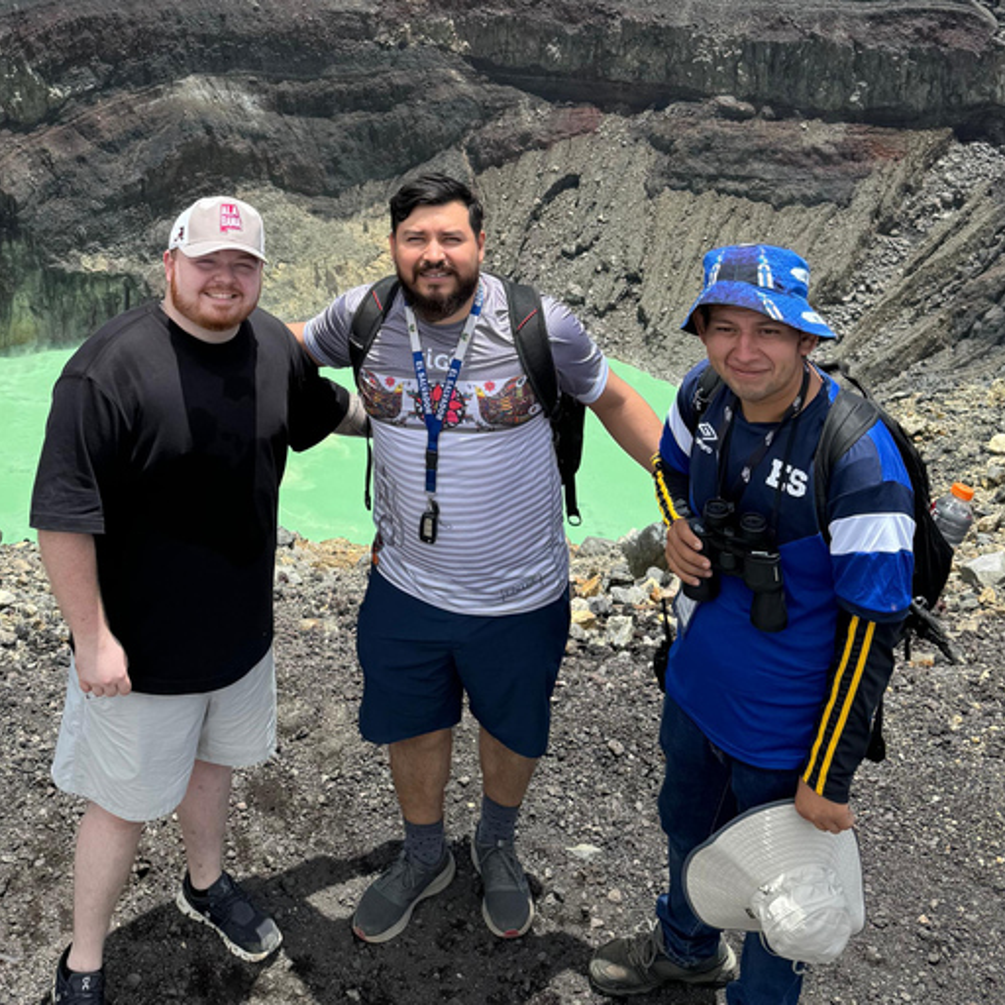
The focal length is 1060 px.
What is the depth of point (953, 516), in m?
3.213
